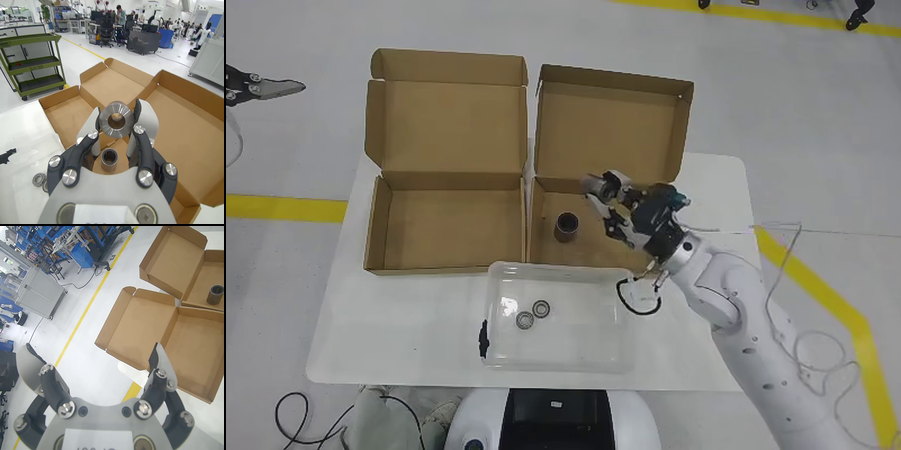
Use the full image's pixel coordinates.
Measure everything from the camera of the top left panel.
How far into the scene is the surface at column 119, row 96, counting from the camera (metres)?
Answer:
0.458 metres
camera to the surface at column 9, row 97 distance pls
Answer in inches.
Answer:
55.7 inches
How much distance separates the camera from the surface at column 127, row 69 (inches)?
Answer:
20.3 inches
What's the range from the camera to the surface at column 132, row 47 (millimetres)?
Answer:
2823 millimetres
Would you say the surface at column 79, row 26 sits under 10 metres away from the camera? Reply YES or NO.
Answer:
YES
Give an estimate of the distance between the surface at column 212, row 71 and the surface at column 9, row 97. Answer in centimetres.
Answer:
335.5 centimetres
